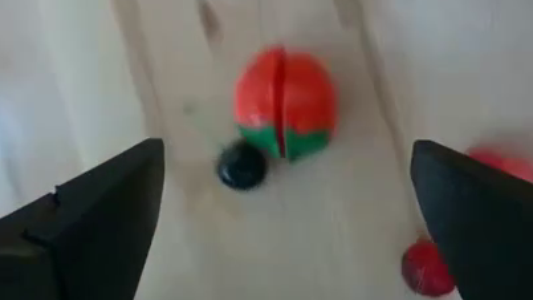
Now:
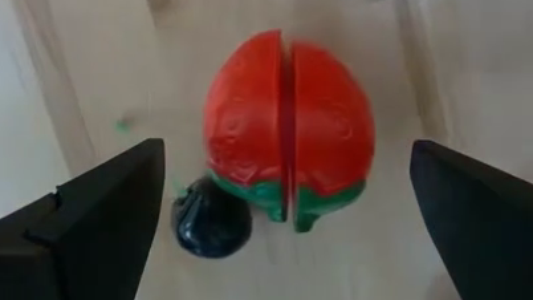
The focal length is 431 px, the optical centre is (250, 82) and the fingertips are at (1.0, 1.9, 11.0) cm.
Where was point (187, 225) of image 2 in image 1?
[226, 170]
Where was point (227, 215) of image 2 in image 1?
[251, 161]
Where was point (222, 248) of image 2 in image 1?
[249, 182]
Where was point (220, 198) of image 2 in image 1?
[245, 151]
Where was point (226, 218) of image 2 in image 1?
[250, 164]
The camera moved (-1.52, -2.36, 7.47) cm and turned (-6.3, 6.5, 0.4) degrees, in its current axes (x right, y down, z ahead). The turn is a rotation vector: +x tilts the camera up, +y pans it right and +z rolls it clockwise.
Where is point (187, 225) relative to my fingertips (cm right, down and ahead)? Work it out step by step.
In image 1: (226, 170)
Lens distortion: small
Without the rotation = (226, 170) rotated by (6.3, -6.5, -0.4) degrees = (178, 123)
Shift in y = 123 - 225 = -102 px
Pixels from centre = 123 - 82 = 41 px
Depth = (focal length × move down - pixels from centre × move ahead) / shift = (431 × (-2.36) - 41 × 7.47) / (-102) = (-1017.16 - 306.27) / (-102) = -1323.43 / (-102) = 13.0 cm
Right of the camera = (x - centre x) × depth / focal length = (187 - 250) × 13.0 / 431 = -1.9 cm
Down from the camera = (y - centre y) × depth / focal length = (225 - 82) × 13.0 / 431 = 4.3 cm
Offset = (right, down, depth) - fingertips = (-1.9, 4.3, 13.0) - (1.0, 1.9, 11.0) = (-2.9, 2.4, 2.0) cm
Is that point where the fingertips would close? no
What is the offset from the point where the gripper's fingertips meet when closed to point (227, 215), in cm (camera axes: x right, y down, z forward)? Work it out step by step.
In image 1: (251, 161)
Lens distortion: small
Without the rotation = (251, 161) rotated by (6.3, -6.5, -0.4) degrees = (203, 113)
Shift in y = 113 - 215 = -102 px
Pixels from centre = 113 - 82 = 31 px
Depth = (focal length × move down - pixels from centre × move ahead) / shift = (431 × (-2.36) - 31 × 7.47) / (-102) = (-1017.16 - 231.57) / (-102) = -1248.73 / (-102) = 12.2 cm
Right of the camera = (x - centre x) × depth / focal length = (227 - 250) × 12.2 / 431 = -0.7 cm
Down from the camera = (y - centre y) × depth / focal length = (215 - 82) × 12.2 / 431 = 3.8 cm
Offset = (right, down, depth) - fingertips = (-0.7, 3.8, 12.2) - (1.0, 1.9, 11.0) = (-1.7, 1.9, 1.2) cm
Is that point where the fingertips would close? no
